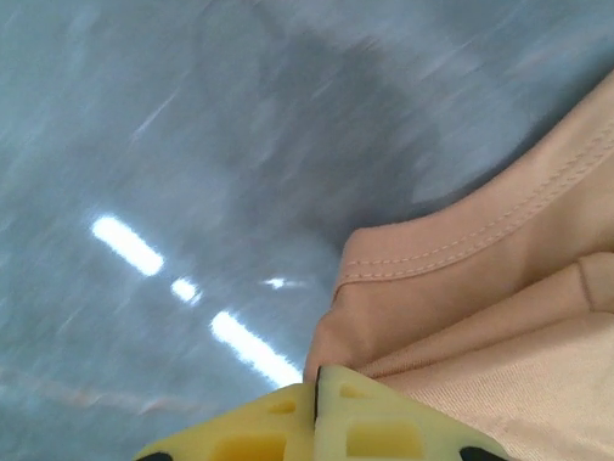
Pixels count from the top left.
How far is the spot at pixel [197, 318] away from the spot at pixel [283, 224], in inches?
1.5 in
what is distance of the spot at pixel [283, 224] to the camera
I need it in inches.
5.1 in
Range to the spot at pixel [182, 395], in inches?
5.7 in
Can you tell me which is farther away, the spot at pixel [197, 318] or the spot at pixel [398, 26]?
the spot at pixel [197, 318]
